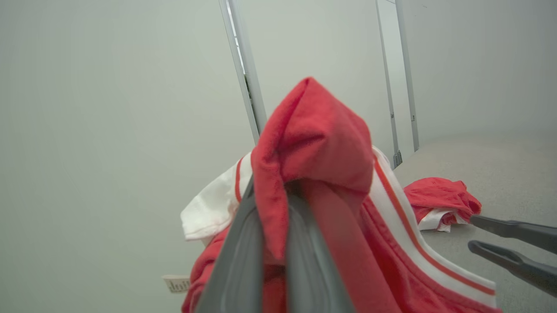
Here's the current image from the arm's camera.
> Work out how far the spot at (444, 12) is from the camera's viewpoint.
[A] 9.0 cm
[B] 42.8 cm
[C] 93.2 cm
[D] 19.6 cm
[C]
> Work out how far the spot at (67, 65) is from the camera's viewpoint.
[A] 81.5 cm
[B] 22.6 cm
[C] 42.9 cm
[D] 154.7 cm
[C]
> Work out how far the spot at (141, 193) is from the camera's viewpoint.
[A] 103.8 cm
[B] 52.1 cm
[B]
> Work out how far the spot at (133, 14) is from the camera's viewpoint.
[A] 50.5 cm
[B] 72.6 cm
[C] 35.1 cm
[A]
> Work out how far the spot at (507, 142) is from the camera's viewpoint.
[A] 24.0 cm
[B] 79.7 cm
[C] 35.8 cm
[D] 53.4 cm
[B]
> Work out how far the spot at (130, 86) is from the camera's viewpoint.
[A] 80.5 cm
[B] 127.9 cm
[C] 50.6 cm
[C]
